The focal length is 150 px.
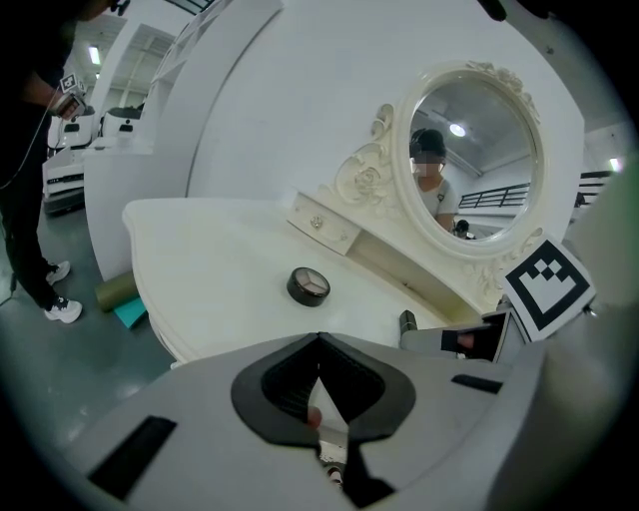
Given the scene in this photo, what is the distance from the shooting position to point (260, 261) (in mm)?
185

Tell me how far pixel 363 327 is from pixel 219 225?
0.823ft

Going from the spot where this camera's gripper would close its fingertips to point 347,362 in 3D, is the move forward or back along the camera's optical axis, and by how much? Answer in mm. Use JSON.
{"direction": "back", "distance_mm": 39}

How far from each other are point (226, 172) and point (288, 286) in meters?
0.705

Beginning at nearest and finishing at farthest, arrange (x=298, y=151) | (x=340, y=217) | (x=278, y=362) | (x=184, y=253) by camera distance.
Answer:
(x=278, y=362), (x=184, y=253), (x=340, y=217), (x=298, y=151)

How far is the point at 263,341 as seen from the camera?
10.5 centimetres

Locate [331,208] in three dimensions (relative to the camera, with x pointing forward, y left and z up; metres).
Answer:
(0.299, -0.030, 0.101)

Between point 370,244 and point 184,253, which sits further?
point 370,244

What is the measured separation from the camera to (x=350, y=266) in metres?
0.309

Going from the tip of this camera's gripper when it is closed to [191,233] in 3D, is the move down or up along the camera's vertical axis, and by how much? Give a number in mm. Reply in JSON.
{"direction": "up", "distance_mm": 85}

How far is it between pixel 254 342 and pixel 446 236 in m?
0.459

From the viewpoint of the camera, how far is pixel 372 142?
0.331 meters

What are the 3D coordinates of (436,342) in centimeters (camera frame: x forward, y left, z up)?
(10.6, -11.0, -7.9)

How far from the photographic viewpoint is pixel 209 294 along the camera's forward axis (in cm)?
11.3

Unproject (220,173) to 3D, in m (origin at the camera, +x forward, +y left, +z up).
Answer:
(0.589, 0.461, 0.401)

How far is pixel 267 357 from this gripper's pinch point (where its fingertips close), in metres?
0.055

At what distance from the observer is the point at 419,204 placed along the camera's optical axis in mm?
330

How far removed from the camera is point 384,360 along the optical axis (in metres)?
0.064

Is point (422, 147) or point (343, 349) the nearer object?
point (343, 349)

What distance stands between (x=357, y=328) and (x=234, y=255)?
0.561ft

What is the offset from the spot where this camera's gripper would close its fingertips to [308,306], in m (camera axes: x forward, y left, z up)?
(0.049, 0.018, 0.000)

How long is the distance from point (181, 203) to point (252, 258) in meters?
0.185

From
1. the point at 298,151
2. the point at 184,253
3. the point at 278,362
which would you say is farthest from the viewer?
the point at 298,151

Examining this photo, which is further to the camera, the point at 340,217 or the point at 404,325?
the point at 340,217

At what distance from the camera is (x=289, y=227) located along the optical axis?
0.337 meters

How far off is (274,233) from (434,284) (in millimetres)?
442

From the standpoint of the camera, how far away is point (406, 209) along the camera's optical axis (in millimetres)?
346
